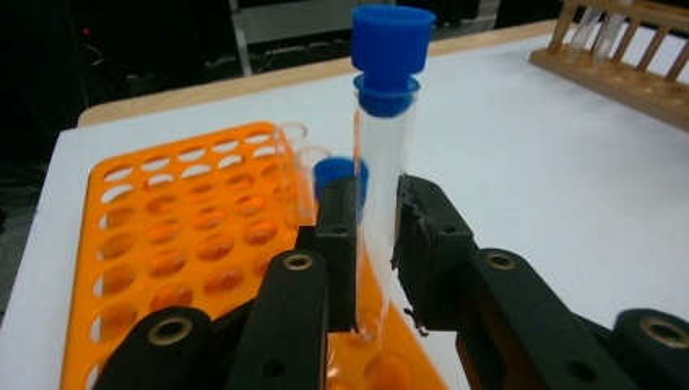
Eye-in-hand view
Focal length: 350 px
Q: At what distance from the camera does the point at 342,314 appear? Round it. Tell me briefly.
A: Looking through the camera, the point at 342,314 is about 8 cm away.
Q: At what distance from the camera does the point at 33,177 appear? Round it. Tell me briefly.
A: Looking through the camera, the point at 33,177 is about 113 cm away.
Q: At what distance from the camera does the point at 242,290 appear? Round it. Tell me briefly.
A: Looking through the camera, the point at 242,290 is about 16 cm away.
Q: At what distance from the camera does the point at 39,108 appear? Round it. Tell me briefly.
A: Looking through the camera, the point at 39,108 is about 111 cm away.
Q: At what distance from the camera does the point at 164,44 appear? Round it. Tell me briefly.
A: Looking through the camera, the point at 164,44 is about 155 cm away.
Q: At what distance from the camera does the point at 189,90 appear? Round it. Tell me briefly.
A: Looking through the camera, the point at 189,90 is about 46 cm away.
